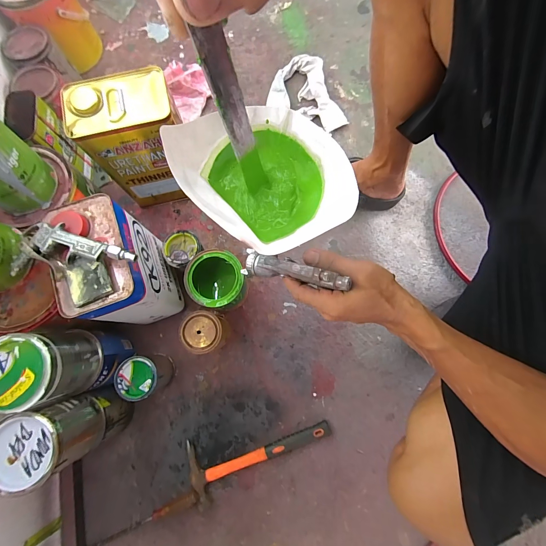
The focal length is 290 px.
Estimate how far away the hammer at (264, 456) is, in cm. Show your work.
Opposite edges: (188, 457), (332, 434)
Physical size across the line of sight ≈ 28.3 cm
Size in the image = √((332 − 188)² + (457 − 434)²) = 146 px
Distance from the camera = focal length × physical size ÷ size in the image = 290 × 28.3 ÷ 146 = 56.2 cm
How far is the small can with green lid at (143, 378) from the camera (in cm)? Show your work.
Opposite edges: (113, 376), (173, 376)
Physical size across the line of sight ≈ 11.7 cm
Size in the image = 173 − 113 = 60 px
Distance from the camera = focal length × physical size ÷ size in the image = 290 × 11.7 ÷ 60 = 56.5 cm
